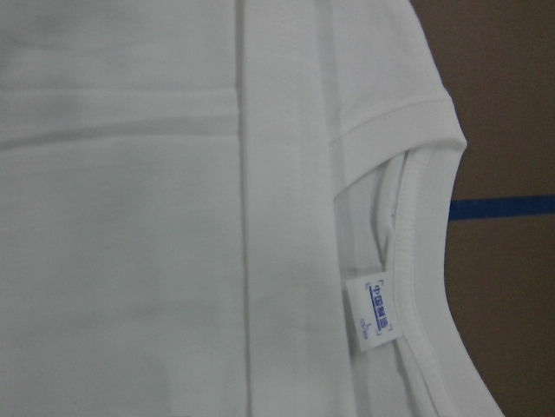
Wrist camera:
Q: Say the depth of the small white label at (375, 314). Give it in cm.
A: around 17.7 centimeters
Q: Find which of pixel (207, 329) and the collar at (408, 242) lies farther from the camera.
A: the collar at (408, 242)
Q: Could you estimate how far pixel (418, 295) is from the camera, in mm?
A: around 183 millimeters
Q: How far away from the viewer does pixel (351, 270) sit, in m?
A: around 0.176 meters
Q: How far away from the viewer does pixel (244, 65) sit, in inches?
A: around 6.7 inches
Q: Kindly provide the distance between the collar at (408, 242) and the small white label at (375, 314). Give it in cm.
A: around 3.6 centimeters
